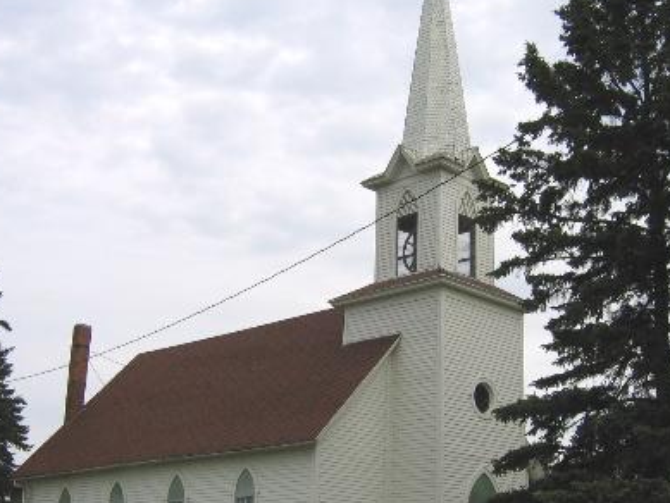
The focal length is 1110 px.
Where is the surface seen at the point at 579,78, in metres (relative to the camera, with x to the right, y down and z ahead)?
(4.56, -3.23, 20.87)

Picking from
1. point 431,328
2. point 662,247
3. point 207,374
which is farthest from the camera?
point 207,374

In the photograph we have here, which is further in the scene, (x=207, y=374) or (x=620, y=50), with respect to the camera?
(x=207, y=374)

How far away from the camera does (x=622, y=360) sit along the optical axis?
20.1m

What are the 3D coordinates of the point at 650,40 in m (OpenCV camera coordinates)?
(5.78, -3.86, 20.53)

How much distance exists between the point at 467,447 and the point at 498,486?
1.60 meters

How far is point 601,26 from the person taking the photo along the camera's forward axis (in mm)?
20941

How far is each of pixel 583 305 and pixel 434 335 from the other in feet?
35.7

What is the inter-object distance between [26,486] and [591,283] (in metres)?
27.5

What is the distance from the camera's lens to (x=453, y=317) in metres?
31.0

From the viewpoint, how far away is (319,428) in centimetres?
2879

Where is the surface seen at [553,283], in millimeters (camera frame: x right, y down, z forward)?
(4138, 605, 21021)

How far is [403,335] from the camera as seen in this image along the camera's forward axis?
3158 centimetres

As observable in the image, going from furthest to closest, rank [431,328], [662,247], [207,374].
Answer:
[207,374] → [431,328] → [662,247]

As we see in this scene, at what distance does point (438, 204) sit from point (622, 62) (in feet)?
39.9

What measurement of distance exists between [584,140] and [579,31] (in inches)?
85.5

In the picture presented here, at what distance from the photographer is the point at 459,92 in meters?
34.4

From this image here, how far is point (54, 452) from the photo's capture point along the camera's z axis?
40420 millimetres

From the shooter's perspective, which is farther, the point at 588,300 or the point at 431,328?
the point at 431,328

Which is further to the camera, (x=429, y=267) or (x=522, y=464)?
(x=429, y=267)

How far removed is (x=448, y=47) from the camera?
34857mm

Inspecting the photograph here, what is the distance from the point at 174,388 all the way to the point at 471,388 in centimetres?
1254

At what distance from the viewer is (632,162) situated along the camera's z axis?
20057 mm
